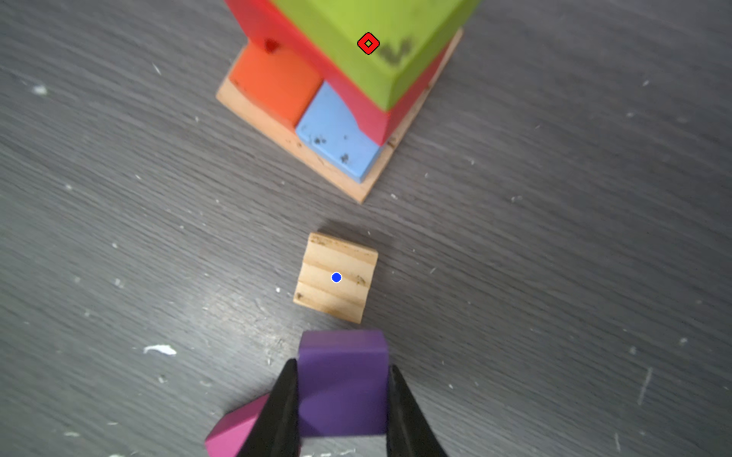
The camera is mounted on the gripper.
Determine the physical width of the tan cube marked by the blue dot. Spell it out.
one inch
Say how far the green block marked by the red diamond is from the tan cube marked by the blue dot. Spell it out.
three inches
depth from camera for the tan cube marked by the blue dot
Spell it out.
four inches
